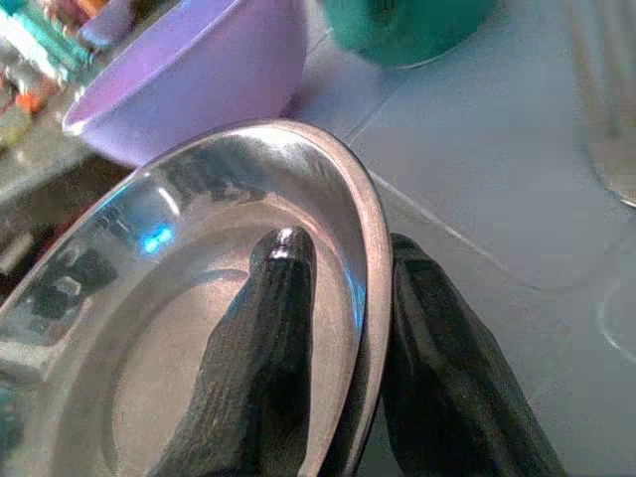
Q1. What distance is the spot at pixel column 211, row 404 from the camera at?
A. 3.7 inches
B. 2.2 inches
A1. B. 2.2 inches

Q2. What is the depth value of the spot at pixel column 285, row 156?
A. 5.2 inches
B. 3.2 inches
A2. A. 5.2 inches

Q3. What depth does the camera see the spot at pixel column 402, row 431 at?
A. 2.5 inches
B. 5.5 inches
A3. A. 2.5 inches

